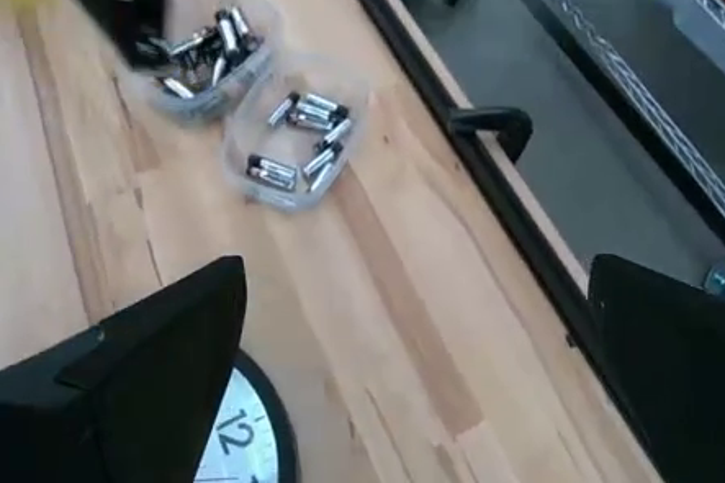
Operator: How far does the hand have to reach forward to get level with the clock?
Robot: 15.1 cm
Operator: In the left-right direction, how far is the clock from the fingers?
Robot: 8.5 cm left
